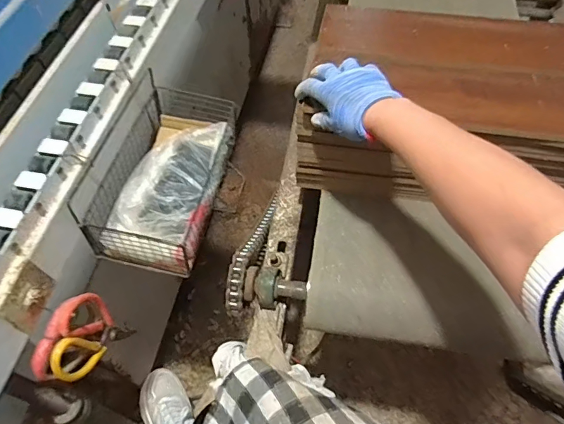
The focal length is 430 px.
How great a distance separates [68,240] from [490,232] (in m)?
0.463

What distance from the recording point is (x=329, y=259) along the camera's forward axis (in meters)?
0.654

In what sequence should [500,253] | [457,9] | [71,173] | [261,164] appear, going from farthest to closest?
[261,164], [457,9], [71,173], [500,253]

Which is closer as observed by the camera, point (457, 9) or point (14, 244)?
point (14, 244)

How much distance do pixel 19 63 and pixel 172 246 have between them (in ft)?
0.996

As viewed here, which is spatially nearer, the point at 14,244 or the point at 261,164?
the point at 14,244

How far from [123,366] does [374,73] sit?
853 mm

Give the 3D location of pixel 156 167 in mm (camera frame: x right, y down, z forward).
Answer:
(-191, -67, 657)

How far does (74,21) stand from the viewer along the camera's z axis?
64.1 cm

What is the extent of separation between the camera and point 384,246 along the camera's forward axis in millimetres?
663

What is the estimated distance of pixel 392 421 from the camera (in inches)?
46.35

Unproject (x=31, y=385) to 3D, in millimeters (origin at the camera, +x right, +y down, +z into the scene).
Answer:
(-303, 210, 519)

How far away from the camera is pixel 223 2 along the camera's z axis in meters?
1.250

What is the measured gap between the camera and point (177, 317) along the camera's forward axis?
4.319 feet

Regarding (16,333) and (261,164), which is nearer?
(16,333)

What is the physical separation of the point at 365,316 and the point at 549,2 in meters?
1.074

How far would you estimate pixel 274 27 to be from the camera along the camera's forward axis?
210.8 cm

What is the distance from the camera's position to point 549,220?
320 mm

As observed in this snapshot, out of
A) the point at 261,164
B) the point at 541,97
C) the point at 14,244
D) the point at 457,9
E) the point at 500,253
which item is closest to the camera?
the point at 500,253

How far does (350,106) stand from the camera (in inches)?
19.45

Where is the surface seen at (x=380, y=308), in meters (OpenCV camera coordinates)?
(0.142, 0.139, 0.620)

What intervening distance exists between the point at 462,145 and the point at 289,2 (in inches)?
80.93

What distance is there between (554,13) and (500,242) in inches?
44.57
